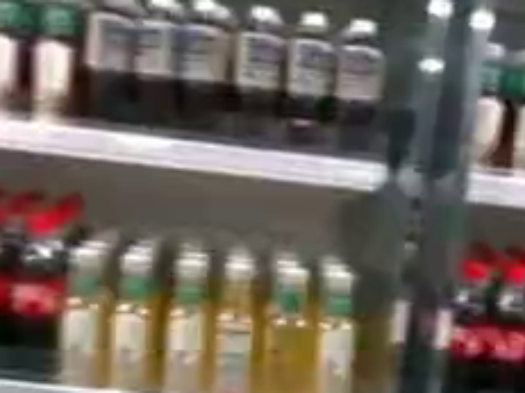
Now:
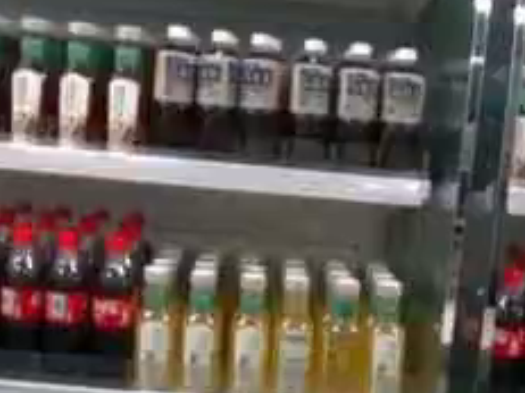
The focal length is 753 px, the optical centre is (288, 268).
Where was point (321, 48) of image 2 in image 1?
[271, 17]
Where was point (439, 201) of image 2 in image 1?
[396, 186]
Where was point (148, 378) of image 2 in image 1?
[73, 372]
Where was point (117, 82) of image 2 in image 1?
[45, 46]
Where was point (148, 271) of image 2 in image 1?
[77, 255]
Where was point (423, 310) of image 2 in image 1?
[377, 304]
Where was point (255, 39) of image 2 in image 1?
[199, 5]
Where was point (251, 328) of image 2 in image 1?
[188, 320]
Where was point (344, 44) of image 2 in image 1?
[296, 13]
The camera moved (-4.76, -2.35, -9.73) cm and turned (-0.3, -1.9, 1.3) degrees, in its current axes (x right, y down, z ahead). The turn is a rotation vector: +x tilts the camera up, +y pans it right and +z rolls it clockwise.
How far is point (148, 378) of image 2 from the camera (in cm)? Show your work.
Same point in image 1: (73, 372)
Lens distortion: small
With the camera's turn undone = (73, 372) rotated by (0.3, 1.9, -1.3) degrees = (102, 372)
Parallax in x = 102 - 148 = -46 px
Pixels from centre = 102 - 288 = -186 px
Depth = (focal length × move right - pixels from centre × move ahead) / parallax = (753 × (-4.76) - (-186) × (-9.73)) / (-46) = (-3584.28 - 1809.78) / (-46) = -5394.06 / (-46) = 117.3 cm
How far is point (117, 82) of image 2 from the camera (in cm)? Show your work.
Same point in image 1: (45, 46)
Lens distortion: small
With the camera's turn undone = (45, 46) rotated by (0.3, 1.9, -1.3) degrees = (67, 49)
Parallax in x = 67 - 117 = -50 px
Pixels from centre = 67 - 288 = -221 px
Depth = (focal length × move right - pixels from centre × move ahead) / parallax = (753 × (-4.76) - (-221) × (-9.73)) / (-50) = (-3584.28 - 2150.33) / (-50) = -5734.61 / (-50) = 114.7 cm
